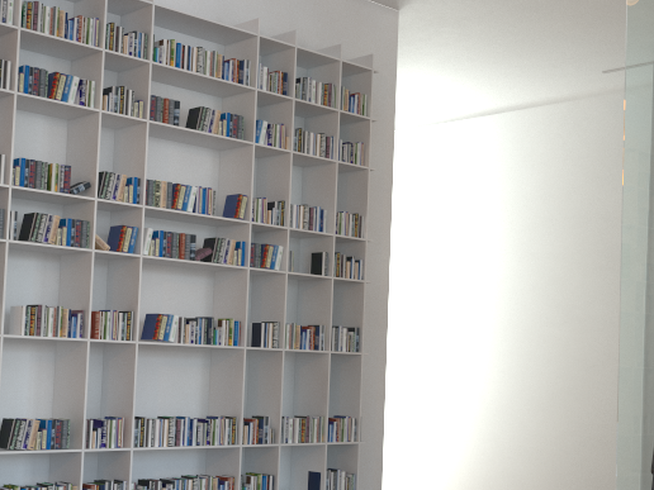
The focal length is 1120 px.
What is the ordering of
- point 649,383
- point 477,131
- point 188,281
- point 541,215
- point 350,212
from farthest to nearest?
point 477,131 → point 541,215 → point 350,212 → point 188,281 → point 649,383

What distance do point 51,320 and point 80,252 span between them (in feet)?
0.99

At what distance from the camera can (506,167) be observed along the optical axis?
744 cm

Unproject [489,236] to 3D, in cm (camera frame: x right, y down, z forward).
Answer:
(109, -6, 748)

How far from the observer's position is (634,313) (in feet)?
9.36

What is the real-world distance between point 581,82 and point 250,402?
126 inches

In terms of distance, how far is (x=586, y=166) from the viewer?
697 cm

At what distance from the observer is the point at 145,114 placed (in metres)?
4.33

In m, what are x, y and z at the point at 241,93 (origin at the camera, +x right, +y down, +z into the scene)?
(-0.36, -0.63, 4.75)

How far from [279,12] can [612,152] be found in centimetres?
267

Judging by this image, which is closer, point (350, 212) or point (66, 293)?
point (66, 293)

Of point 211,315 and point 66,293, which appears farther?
point 211,315

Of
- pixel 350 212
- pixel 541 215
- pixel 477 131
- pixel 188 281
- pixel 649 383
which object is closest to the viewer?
pixel 649 383

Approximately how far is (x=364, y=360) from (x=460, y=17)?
1.80 meters

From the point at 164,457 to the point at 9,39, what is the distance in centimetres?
173

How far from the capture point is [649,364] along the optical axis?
9.20 ft

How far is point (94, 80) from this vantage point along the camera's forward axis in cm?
422

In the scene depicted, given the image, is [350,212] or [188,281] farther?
[350,212]

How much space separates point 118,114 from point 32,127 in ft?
1.06

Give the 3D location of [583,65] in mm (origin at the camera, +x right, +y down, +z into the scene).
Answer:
(1471, -1028, 6426)

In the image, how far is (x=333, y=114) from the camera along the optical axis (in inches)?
198

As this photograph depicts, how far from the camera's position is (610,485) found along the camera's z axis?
259 inches

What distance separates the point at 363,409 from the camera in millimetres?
5314
